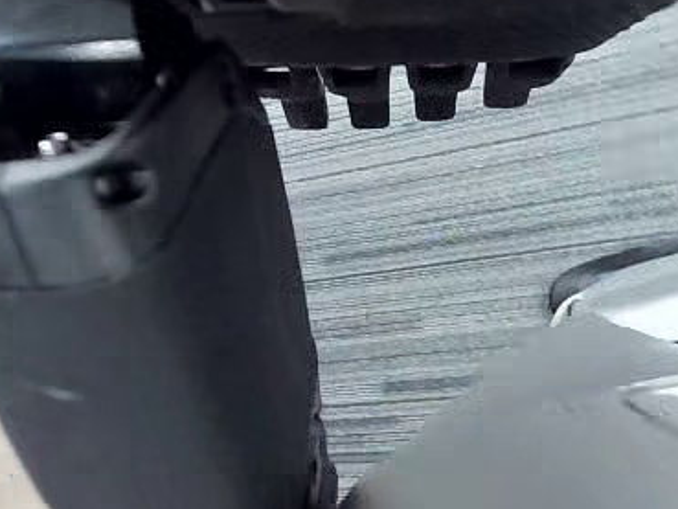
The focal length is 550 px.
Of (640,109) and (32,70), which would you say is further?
(640,109)

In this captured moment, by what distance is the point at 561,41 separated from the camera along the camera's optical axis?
65 mm

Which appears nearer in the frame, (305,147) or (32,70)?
(32,70)

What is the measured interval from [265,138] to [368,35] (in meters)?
0.019

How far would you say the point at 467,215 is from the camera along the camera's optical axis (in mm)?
568

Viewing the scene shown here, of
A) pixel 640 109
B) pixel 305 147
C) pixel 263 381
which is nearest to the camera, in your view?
pixel 263 381

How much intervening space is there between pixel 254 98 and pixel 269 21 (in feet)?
0.039

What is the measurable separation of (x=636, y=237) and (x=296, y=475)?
51.7 cm

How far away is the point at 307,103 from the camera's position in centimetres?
11.2

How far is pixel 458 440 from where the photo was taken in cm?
10.3

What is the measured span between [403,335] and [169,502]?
0.530m

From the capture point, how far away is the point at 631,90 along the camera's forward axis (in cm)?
51.2

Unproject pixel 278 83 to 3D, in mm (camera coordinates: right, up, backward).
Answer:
(-10, 30, -95)

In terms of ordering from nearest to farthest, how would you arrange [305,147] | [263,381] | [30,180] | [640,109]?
[30,180]
[263,381]
[640,109]
[305,147]

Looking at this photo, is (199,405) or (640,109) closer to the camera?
(199,405)

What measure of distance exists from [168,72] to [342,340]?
569 millimetres

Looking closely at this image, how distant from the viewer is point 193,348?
0.062m

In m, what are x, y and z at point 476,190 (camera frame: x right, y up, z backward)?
(0.144, 0.067, -0.565)

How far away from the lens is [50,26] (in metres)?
0.053

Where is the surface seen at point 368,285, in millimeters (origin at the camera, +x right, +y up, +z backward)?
(33, -34, -605)

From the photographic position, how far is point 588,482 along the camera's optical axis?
2.94 inches

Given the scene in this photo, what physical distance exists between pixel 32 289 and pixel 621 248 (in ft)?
1.799

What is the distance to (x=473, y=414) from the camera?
114mm
